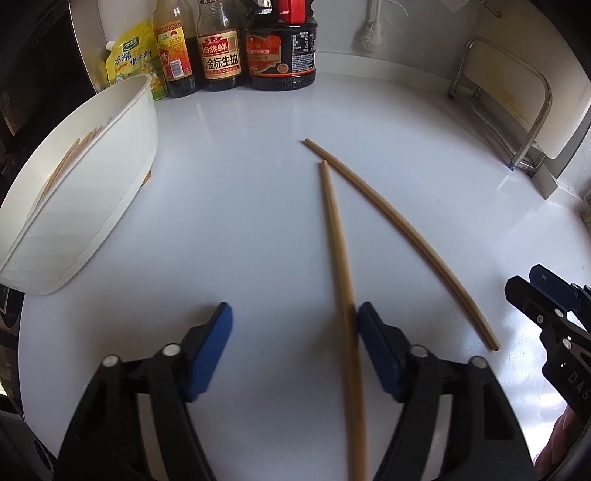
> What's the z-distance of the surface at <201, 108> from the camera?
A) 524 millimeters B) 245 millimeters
B
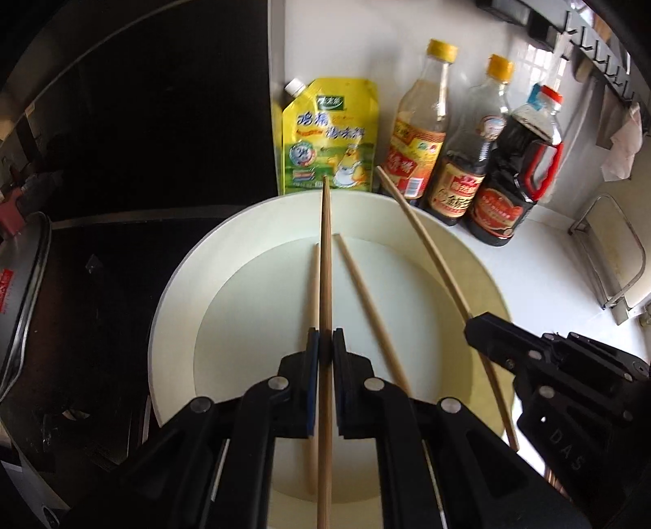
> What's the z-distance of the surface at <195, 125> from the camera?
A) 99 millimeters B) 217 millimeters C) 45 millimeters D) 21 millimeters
B
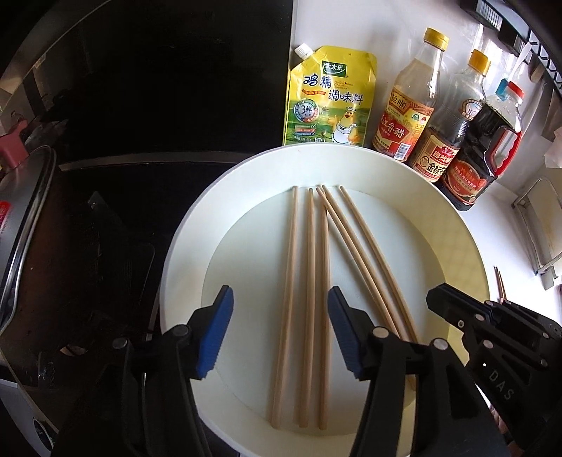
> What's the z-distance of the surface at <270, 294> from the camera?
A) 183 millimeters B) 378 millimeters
A
